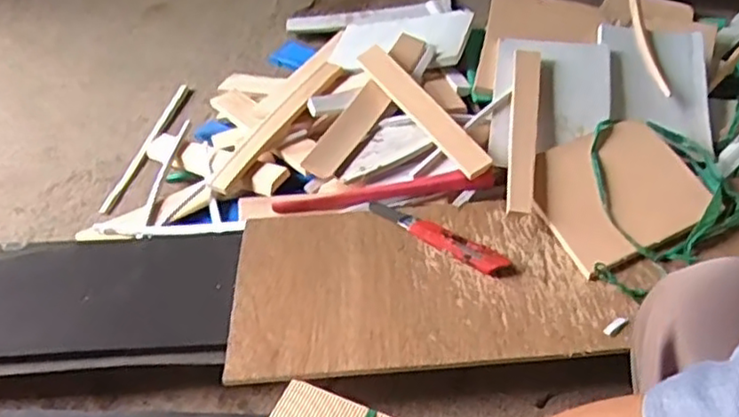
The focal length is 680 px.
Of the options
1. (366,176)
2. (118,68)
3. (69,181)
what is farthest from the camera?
(118,68)

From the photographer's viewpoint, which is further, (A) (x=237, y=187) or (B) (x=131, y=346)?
(A) (x=237, y=187)

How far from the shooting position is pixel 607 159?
854 millimetres

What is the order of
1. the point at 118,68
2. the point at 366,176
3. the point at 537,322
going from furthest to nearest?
the point at 118,68
the point at 366,176
the point at 537,322

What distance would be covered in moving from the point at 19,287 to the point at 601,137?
0.74 m

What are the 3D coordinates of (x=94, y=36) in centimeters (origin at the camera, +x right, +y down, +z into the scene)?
(-53.8, -33.7, 143.6)

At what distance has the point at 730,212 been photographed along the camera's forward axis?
0.76 meters

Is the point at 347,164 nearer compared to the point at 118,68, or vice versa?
the point at 347,164

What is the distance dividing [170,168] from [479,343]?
0.56 meters

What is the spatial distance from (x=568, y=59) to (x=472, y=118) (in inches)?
6.56

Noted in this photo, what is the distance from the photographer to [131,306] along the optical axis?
0.83 m

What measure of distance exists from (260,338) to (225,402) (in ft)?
0.31

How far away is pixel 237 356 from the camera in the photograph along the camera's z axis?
755mm

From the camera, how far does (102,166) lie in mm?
1096

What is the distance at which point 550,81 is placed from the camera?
0.95 m

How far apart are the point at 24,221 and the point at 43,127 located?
23.1cm

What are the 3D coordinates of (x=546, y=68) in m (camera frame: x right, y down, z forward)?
(0.249, -0.195, 0.941)

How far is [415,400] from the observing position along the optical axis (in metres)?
0.75

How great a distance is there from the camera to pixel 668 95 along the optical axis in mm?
922

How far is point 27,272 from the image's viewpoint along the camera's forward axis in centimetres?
87.5

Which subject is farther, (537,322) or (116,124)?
(116,124)

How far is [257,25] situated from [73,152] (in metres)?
0.38

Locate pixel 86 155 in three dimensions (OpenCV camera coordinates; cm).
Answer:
(-43.8, -8.1, 112.7)
